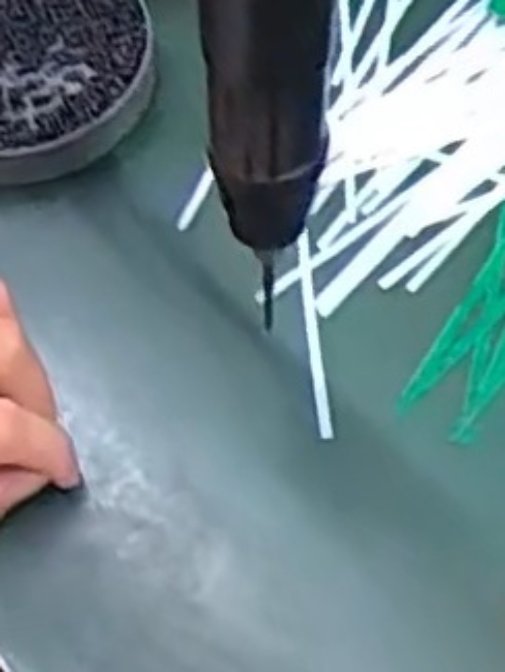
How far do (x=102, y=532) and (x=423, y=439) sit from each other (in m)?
0.12

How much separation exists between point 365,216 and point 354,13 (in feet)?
0.34

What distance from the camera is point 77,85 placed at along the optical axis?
483 mm

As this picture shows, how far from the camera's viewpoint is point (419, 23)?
1.653 feet

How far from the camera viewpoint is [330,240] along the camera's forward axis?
17.82 inches

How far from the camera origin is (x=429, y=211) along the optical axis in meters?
0.46

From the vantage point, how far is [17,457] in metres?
0.38

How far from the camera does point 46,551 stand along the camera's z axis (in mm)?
405

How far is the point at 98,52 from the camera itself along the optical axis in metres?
0.49

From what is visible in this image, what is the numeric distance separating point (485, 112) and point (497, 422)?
0.14m

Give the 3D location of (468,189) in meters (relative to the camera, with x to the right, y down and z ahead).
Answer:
(0.085, -0.058, 0.461)

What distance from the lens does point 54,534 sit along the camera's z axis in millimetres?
407

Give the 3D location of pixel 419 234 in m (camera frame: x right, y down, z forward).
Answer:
(0.064, -0.039, 0.452)

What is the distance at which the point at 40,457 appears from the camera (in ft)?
1.28

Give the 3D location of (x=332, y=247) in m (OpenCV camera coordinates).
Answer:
(0.031, -0.034, 0.453)

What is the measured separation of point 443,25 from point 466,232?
0.335ft
